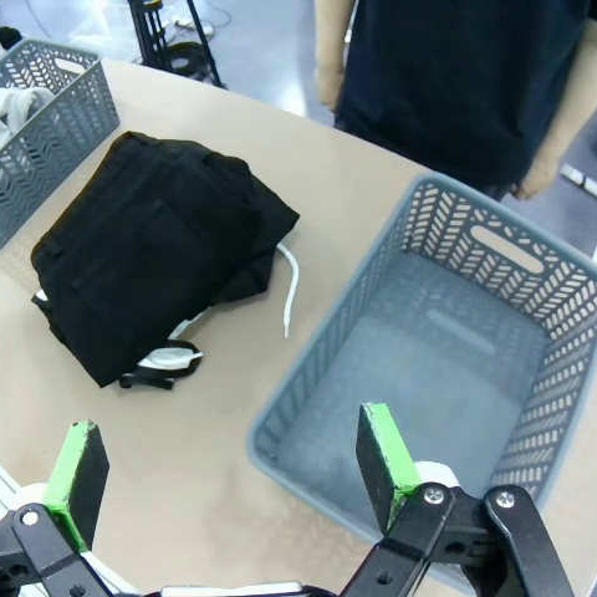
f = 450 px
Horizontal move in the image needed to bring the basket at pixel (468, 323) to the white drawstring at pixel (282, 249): left.
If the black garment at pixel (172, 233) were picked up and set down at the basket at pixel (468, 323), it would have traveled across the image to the right.
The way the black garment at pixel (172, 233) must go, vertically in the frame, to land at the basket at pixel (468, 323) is down.
